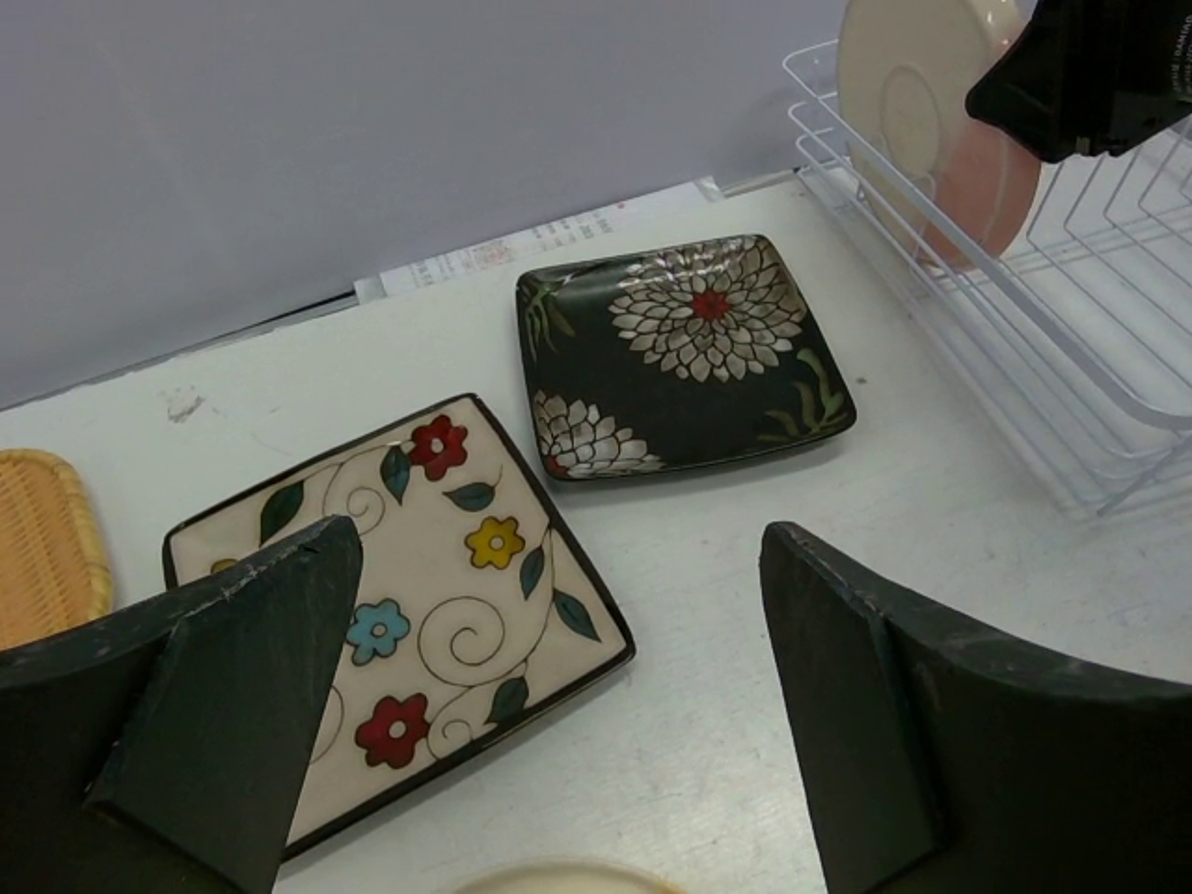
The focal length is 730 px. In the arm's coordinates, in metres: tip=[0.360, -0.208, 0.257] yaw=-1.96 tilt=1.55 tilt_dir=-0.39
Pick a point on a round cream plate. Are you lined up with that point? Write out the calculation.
Round cream plate: at (913, 56)
Spot straight below the gripper: (602, 814)
Gap right in the image ≈ 0.201 m
Gap up in the image ≈ 0.384 m
Image right, in the arm's axes = (cos(yaw), sin(yaw)) = (cos(-1.96), sin(-1.96)) = (-0.379, -0.925)
Image up, in the arm's axes = (-sin(yaw), cos(yaw)) = (0.925, -0.379)
Move = gap right * image right + gap up * image up = 0.201 * (-0.379, -0.925) + 0.384 * (0.925, -0.379) = (0.279, -0.331) m
New position = tip + move = (0.360, -0.208) + (0.279, -0.331) = (0.639, -0.539) m
Distance to move = sqrt(0.279^2 + (-0.331)^2) = 0.433 m
Lined up (within 0.02 m)? 0.433 >= 0.02, so no
